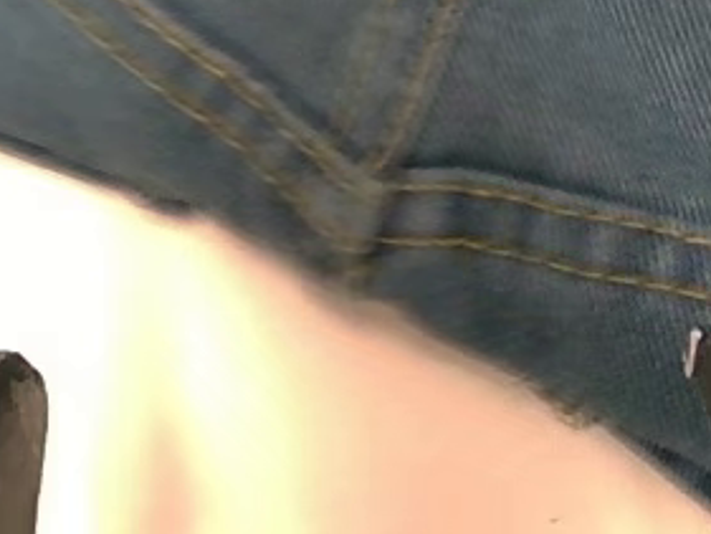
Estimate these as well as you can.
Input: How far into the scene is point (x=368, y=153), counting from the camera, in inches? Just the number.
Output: 6.1
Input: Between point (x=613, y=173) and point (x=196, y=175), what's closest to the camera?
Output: point (x=613, y=173)
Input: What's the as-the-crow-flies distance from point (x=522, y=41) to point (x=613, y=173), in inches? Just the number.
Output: 0.9
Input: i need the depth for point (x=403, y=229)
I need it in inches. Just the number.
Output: 6.0
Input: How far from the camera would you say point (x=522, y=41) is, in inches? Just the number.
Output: 5.7
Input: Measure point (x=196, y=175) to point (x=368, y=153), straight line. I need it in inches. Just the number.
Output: 1.3
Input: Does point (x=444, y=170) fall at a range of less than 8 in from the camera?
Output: yes
